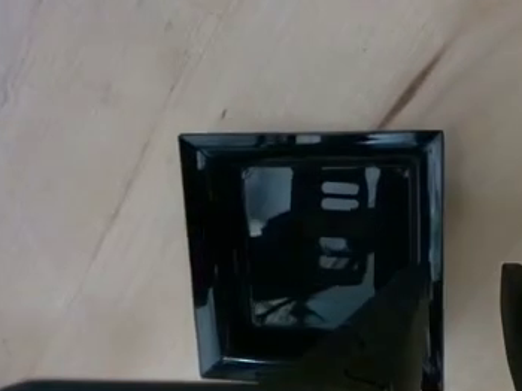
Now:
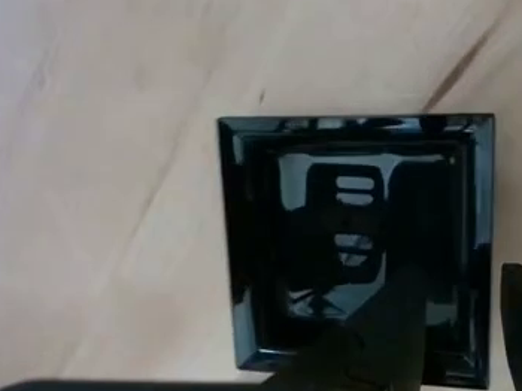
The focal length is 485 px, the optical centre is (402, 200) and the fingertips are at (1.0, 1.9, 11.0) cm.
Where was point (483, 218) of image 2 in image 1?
[436, 227]
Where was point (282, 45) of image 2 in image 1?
[242, 63]
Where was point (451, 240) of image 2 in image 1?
[406, 249]
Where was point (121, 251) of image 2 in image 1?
[86, 264]
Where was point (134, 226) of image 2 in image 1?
[100, 238]
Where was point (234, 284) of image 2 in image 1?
[195, 295]
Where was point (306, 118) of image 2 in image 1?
[267, 134]
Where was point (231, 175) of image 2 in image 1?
[194, 191]
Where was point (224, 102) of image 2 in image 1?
[187, 118]
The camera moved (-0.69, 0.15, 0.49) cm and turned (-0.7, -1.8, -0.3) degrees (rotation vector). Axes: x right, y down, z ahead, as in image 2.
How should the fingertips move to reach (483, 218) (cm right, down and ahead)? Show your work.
Same point in image 1: (436, 227)
Lens distortion: small
Corrected for the turn = (436, 227) rotated by (0.7, 1.8, 0.3) degrees = (451, 221)
Parallax in x = 451 − 483 = -32 px
Pixels from centre = 451 − 402 = 49 px
Depth = (focal length × move right − pixels from centre × move ahead) / parallax = (485 × (-0.69) − 49 × 0.49) / (-32) = (-334.65 − 24.01) / (-32) = -358.66 / (-32) = 11.2 cm
Right of the camera = (x − centre x) × depth / focal length = (483 − 402) × 11.2 / 485 = 1.9 cm
Down from the camera = (y − centre y) × depth / focal length = (218 − 200) × 11.2 / 485 = 0.4 cm
From the fingertips = (right, down, depth) − fingertips = (1.9, 0.4, 11.2) − (1.0, 1.9, 11.0) = (0.9, -1.5, 0.2) cm
Between the fingers? maybe
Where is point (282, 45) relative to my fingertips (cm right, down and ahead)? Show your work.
Same point in image 1: (242, 63)
Lens distortion: small
Corrected for the turn = (242, 63) rotated by (0.7, 1.8, 0.3) degrees = (259, 57)
Parallax in x = 259 − 282 = -23 px
Pixels from centre = 259 − 402 = -143 px
Depth = (focal length × move right − pixels from centre × move ahead) / parallax = (485 × (-0.69) − (-143) × 0.49) / (-23) = (-334.65 − (-70.07)) / (-23) = -264.58 / (-23) = 11.5 cm
Right of the camera = (x − centre x) × depth / focal length = (282 − 402) × 11.5 / 485 = -2.8 cm
Down from the camera = (y − centre y) × depth / focal length = (45 − 200) × 11.5 / 485 = -3.7 cm
From the fingertips = (right, down, depth) − fingertips = (-2.8, -3.7, 11.5) − (1.0, 1.9, 11.0) = (-3.8, -5.6, 0.5) cm
Between the fingers? no
